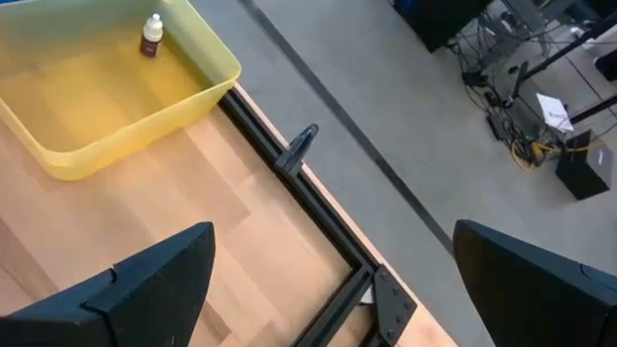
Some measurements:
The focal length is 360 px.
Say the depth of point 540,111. 2578 mm
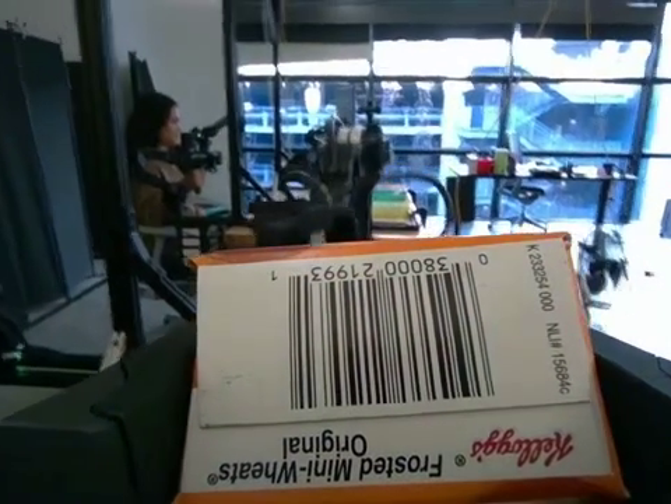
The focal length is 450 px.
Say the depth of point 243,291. 78 mm
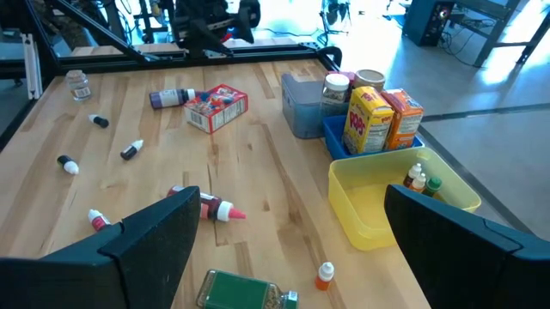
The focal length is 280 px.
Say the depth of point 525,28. 3149 mm
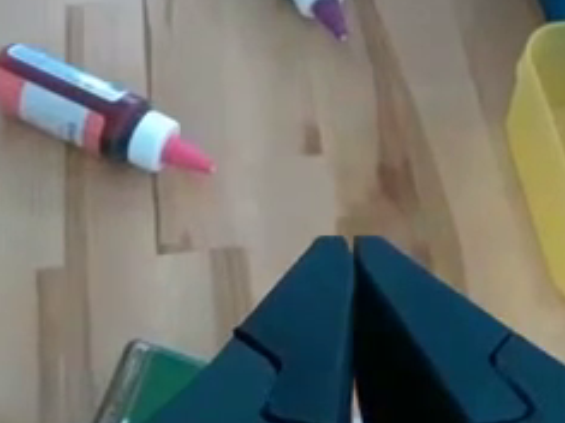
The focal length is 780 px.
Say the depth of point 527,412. 61 mm
